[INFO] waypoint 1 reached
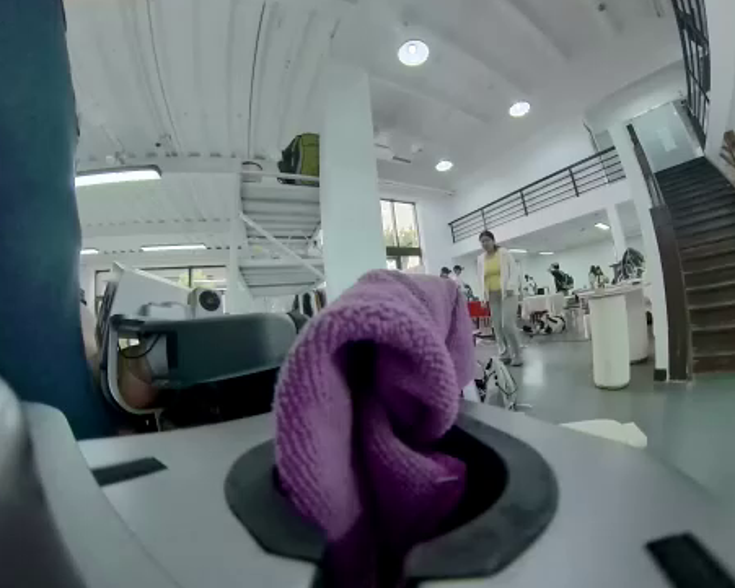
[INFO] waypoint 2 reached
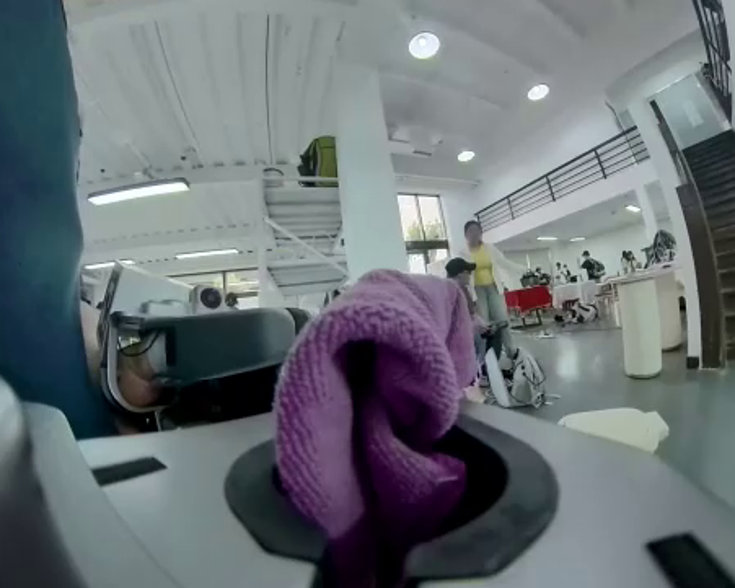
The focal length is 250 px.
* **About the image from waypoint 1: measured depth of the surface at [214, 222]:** 13 ft
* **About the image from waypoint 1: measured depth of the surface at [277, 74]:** 5 ft
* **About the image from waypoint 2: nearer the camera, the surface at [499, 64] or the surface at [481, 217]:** the surface at [499, 64]
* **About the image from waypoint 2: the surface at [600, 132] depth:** 12 ft
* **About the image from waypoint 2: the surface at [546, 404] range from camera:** 5 ft
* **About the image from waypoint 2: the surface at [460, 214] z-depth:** 26 ft
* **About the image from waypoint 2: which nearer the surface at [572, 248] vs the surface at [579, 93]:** the surface at [579, 93]
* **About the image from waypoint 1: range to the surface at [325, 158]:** 4 ft
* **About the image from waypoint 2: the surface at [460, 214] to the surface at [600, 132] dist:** 16 ft
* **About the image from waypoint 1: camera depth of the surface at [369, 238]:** 4 ft
